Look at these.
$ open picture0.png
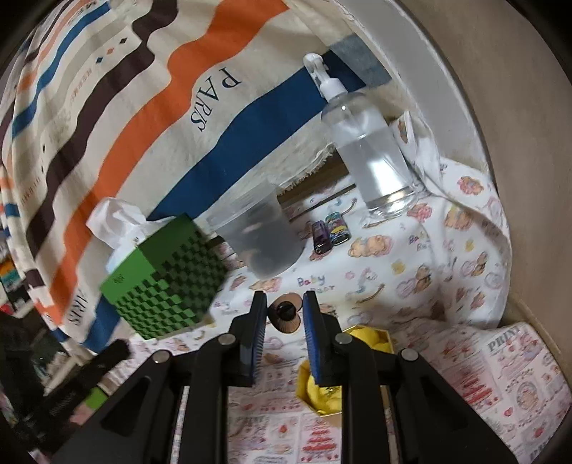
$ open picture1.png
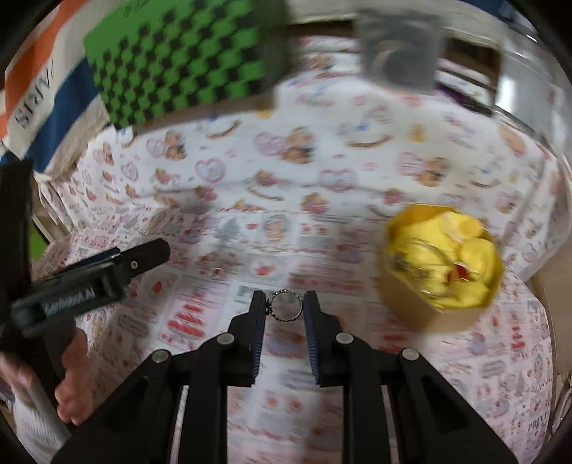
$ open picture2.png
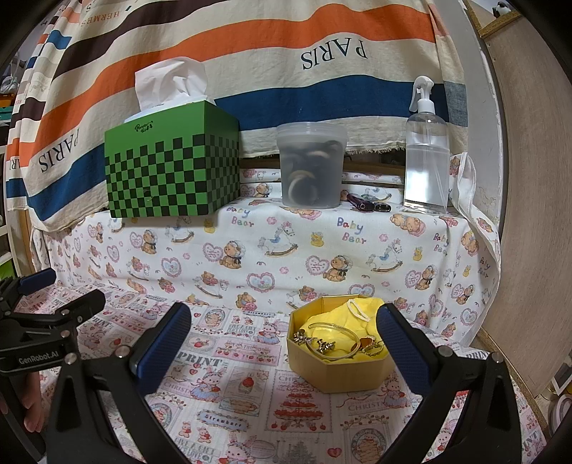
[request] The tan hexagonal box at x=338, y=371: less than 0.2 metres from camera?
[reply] Yes
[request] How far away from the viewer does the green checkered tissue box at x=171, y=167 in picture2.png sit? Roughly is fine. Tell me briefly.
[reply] Maybe 0.22 metres.
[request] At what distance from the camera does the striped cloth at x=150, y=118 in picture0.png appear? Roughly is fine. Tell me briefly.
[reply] Roughly 0.25 metres.
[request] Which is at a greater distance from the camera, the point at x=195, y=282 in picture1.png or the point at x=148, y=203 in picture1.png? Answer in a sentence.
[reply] The point at x=148, y=203 in picture1.png is more distant.
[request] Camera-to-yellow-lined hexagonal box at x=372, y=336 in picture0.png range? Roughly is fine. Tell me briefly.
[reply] Somewhere near 0.21 metres.
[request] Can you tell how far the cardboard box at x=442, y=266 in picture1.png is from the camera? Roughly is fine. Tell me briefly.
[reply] 0.16 metres.
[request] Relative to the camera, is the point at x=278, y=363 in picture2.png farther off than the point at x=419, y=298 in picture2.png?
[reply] No
